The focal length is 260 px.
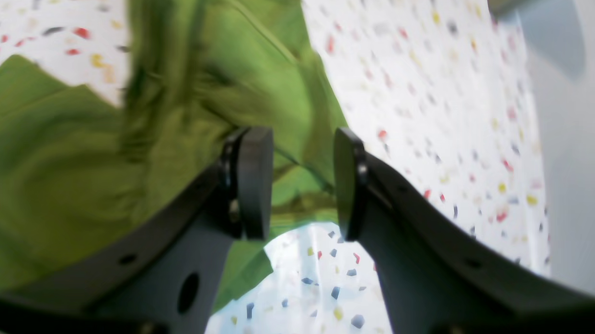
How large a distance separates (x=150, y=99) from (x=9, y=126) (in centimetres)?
10.4

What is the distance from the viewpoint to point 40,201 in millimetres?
213

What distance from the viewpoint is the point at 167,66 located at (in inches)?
9.11

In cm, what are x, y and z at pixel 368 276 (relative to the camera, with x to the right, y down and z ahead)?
(7.3, 11.3, 27.0)

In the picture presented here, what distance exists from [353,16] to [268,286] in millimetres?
286

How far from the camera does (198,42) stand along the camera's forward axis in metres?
0.233

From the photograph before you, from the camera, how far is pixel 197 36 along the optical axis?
0.234 m

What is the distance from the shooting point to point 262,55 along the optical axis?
23.7cm

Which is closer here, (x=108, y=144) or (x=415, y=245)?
(x=415, y=245)

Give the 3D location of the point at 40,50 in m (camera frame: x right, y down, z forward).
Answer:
(-0.216, -0.097, 0.218)

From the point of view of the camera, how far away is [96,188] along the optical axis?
22.3 cm

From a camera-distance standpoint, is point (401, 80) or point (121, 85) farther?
point (401, 80)

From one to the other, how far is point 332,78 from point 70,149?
0.793ft

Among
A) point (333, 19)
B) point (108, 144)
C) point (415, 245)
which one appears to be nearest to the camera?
point (415, 245)

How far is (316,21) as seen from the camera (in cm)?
26.7

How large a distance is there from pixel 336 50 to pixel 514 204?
0.276 metres

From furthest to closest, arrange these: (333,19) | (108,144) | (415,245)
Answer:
1. (333,19)
2. (108,144)
3. (415,245)

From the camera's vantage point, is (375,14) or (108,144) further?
(375,14)

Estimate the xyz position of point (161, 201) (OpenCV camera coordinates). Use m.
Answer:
(-0.116, 0.030, 0.225)

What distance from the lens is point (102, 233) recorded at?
0.222m

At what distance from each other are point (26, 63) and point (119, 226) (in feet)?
0.503

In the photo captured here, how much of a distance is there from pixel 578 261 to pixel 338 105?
0.372 metres

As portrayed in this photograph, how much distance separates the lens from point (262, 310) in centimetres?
24.8
